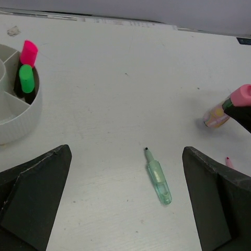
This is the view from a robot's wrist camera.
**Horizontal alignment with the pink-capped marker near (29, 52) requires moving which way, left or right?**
left

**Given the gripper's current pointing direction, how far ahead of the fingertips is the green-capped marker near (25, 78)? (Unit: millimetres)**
around 139 millimetres

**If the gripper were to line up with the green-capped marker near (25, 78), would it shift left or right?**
left

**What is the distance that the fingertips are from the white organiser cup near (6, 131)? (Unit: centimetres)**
around 23.0 centimetres

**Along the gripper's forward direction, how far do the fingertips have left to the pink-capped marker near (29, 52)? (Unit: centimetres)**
around 18.8 centimetres

